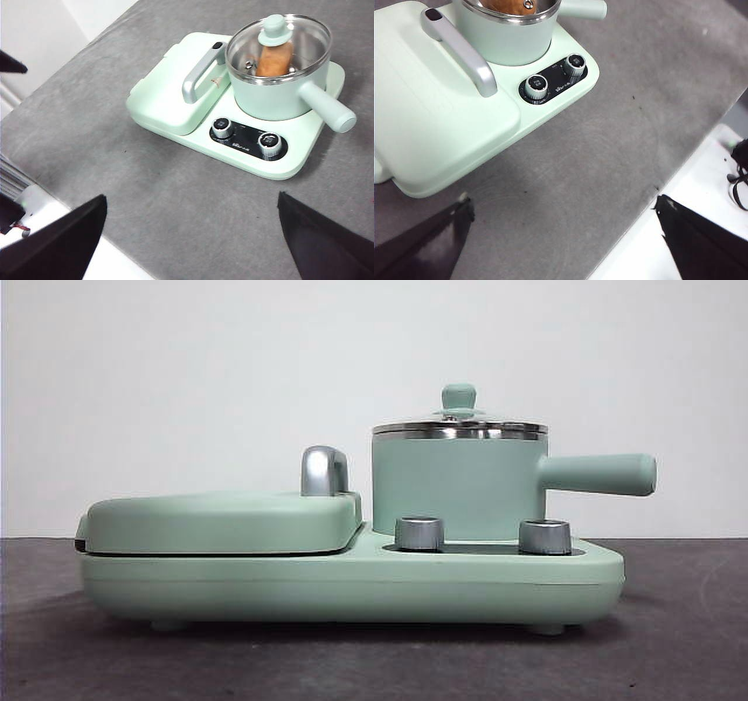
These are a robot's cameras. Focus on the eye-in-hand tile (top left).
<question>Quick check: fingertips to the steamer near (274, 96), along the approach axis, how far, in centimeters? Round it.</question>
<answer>About 28 cm</answer>
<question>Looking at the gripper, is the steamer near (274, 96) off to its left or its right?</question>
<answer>Right</answer>
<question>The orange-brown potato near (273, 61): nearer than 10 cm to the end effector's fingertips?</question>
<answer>No</answer>
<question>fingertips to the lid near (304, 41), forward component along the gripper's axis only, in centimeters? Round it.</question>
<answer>About 34 cm</answer>
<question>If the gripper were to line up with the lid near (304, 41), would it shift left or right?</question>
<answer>Right</answer>
